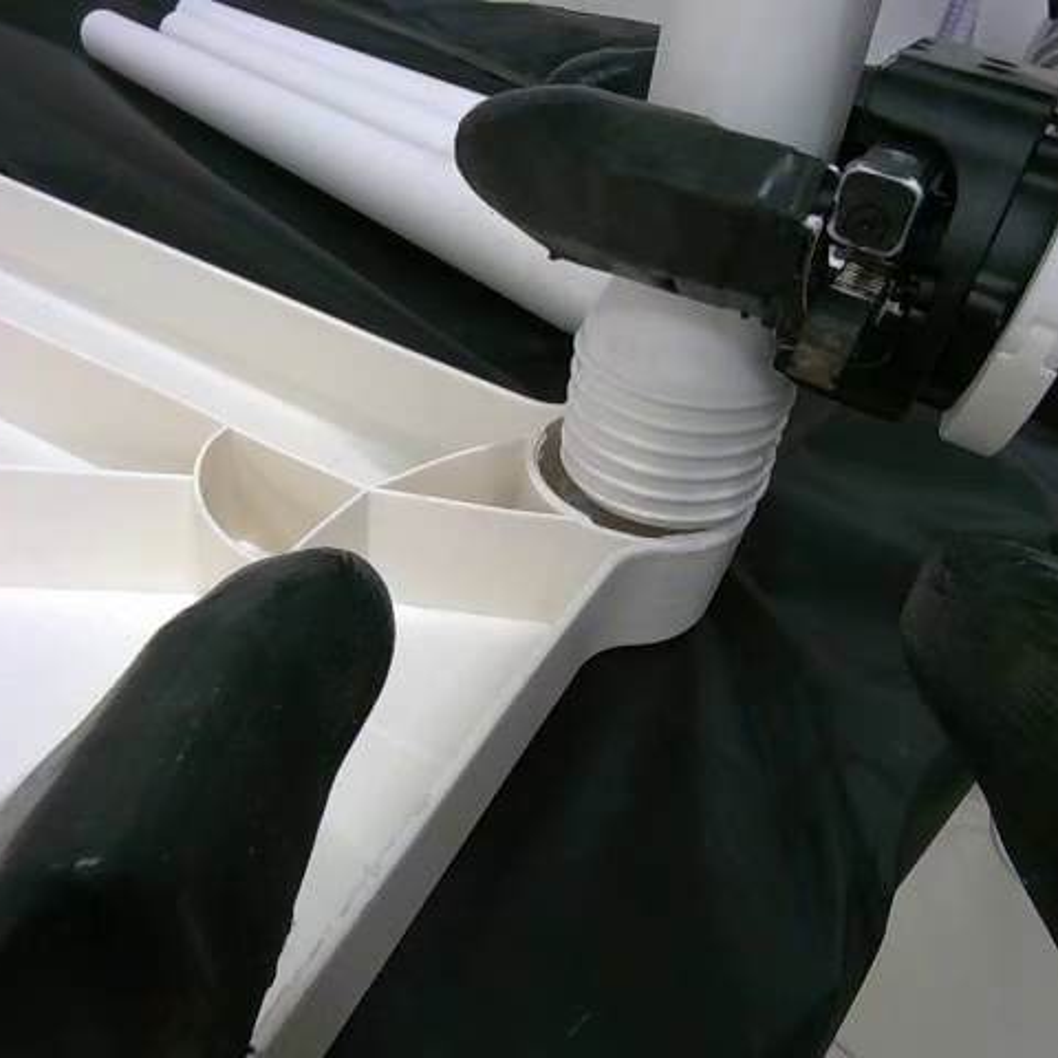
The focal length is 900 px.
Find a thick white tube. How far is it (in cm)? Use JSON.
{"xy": [395, 181], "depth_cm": 31.8}
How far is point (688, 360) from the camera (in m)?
0.180
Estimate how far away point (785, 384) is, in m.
0.196
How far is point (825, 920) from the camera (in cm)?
17.6
